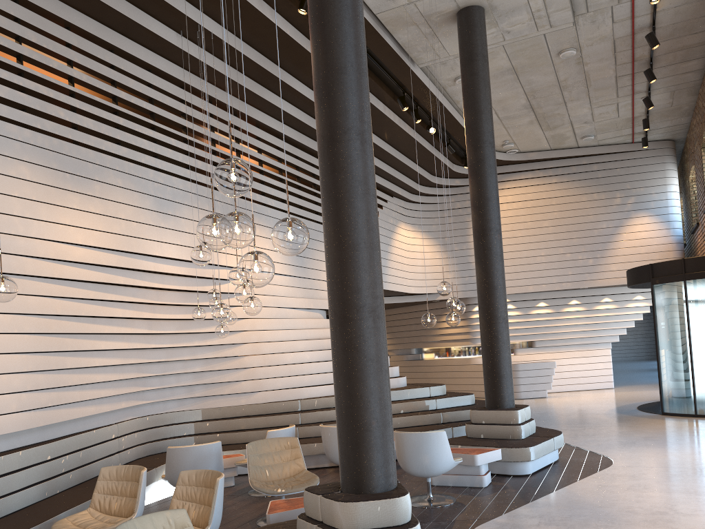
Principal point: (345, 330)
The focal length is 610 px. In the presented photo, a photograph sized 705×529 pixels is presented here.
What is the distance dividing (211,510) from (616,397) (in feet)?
41.2

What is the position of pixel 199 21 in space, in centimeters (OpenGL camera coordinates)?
(-173, 366, -720)

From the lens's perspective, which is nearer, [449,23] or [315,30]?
[315,30]

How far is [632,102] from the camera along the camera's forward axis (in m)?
12.2

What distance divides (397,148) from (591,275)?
604cm

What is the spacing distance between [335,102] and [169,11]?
4157 mm

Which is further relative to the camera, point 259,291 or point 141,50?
point 259,291

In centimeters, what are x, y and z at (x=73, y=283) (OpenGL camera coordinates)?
(-279, 48, -623)

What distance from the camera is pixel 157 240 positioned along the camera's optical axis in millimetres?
7240

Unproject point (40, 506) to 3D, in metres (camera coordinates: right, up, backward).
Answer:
(-2.81, -1.63, -5.60)

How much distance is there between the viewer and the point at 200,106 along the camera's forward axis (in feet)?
27.3

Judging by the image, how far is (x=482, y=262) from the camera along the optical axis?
7931 millimetres

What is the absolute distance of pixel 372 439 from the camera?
3864mm

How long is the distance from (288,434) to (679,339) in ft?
24.9

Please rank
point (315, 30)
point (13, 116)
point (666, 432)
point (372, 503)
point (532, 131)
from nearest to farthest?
point (372, 503) → point (315, 30) → point (13, 116) → point (666, 432) → point (532, 131)

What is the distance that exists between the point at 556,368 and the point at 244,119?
1116 centimetres

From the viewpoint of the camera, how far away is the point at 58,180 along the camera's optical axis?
604cm

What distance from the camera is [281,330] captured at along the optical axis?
9.40 metres

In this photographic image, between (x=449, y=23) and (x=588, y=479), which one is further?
(x=449, y=23)

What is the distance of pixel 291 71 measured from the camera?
899cm

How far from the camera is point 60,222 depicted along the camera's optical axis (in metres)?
6.02

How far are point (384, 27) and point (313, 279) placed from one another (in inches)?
166

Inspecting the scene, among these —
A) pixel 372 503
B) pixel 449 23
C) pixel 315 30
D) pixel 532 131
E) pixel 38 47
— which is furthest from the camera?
pixel 532 131
